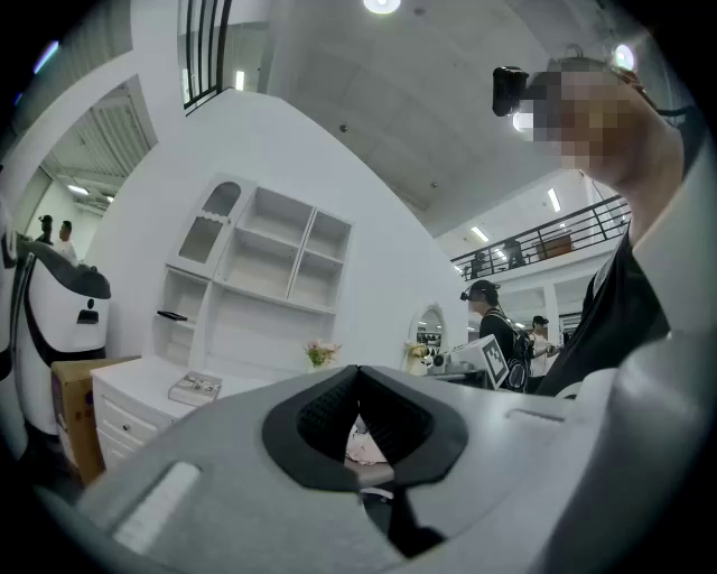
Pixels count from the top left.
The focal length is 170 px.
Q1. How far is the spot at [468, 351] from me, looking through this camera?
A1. ~20 cm

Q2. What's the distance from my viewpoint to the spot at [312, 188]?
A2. ~136 cm

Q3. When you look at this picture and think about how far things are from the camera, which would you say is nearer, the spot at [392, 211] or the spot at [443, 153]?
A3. the spot at [392, 211]

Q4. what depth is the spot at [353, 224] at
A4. ~116 cm

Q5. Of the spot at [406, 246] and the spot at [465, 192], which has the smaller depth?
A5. the spot at [406, 246]

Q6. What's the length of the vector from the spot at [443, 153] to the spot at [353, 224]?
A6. ~470 cm

